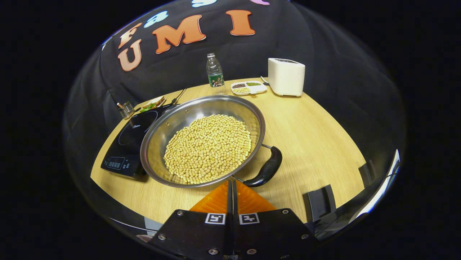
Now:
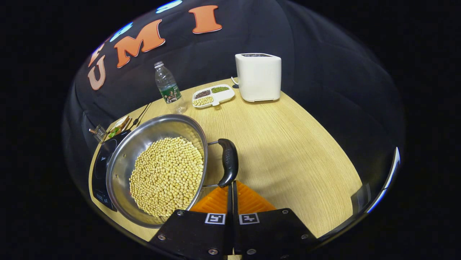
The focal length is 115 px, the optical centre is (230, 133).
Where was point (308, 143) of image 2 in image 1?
[321, 126]
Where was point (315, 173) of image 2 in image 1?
[326, 143]
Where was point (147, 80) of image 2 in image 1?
[184, 69]
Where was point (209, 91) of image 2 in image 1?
[244, 84]
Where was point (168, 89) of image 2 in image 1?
[215, 75]
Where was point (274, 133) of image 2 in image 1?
[298, 116]
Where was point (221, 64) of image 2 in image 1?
[253, 65]
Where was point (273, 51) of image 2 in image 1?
[297, 58]
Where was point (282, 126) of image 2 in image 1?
[303, 113]
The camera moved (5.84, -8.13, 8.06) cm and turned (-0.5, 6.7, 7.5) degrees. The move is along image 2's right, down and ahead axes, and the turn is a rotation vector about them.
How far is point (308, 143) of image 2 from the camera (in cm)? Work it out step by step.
Same point in image 1: (321, 126)
Lens distortion: too large to triangulate
Depth: about 19.8 cm
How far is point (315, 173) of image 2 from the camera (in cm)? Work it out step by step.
Same point in image 1: (326, 143)
Lens distortion: too large to triangulate
Depth: about 15.0 cm
